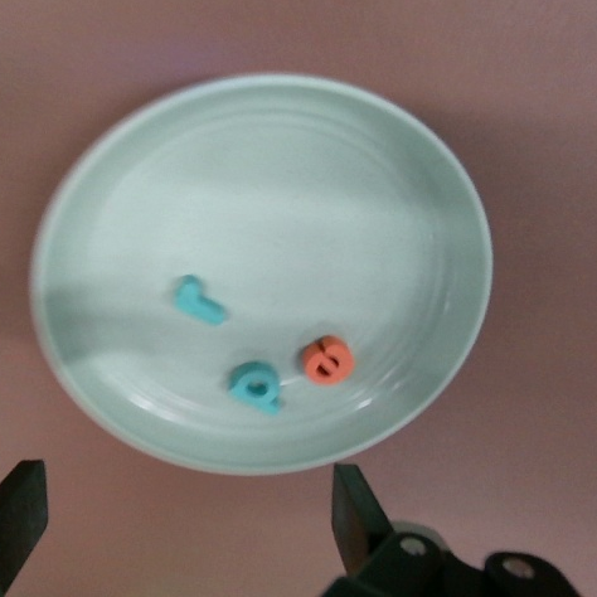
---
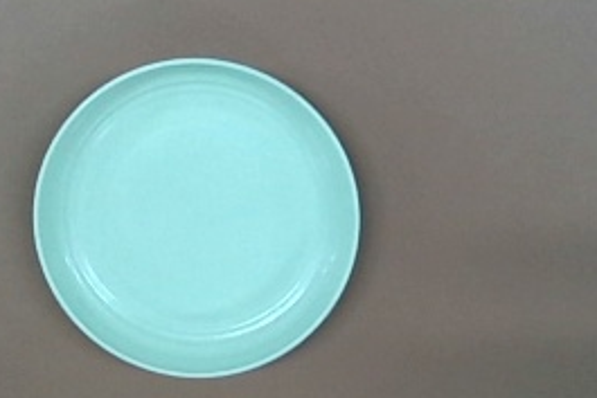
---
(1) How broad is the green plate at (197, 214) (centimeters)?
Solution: ~20.1 cm
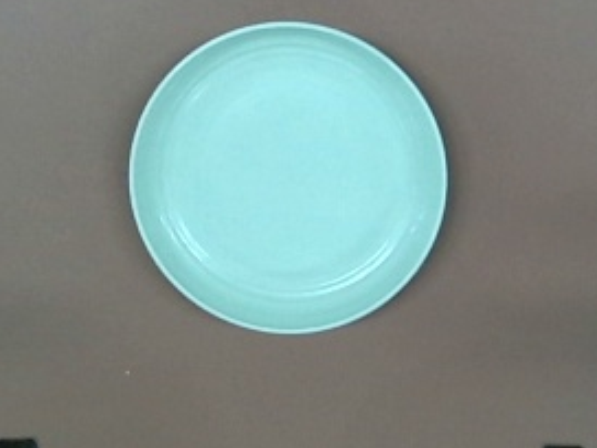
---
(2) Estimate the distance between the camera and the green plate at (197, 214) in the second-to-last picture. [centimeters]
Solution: ~55.1 cm
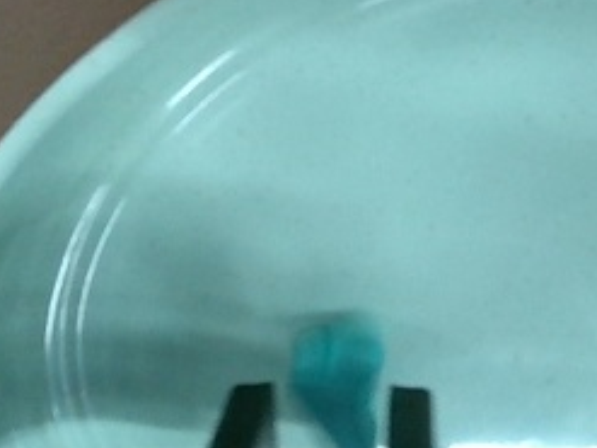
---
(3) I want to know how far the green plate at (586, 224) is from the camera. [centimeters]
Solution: ~15.3 cm
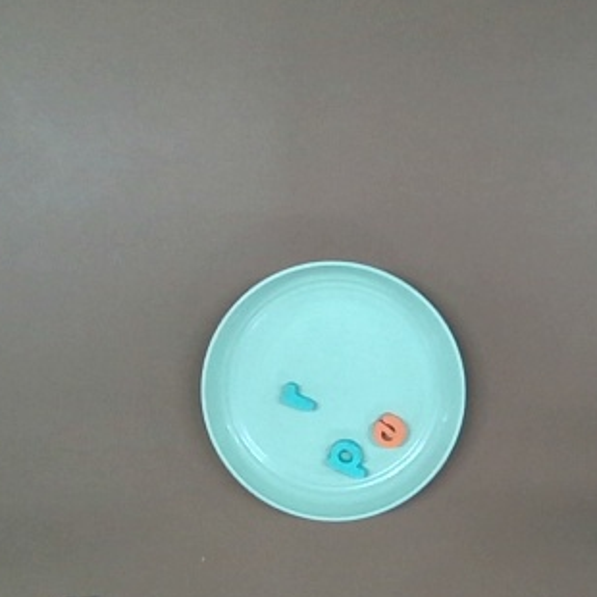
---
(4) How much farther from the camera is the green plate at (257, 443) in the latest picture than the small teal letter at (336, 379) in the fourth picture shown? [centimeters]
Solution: 43.1 cm
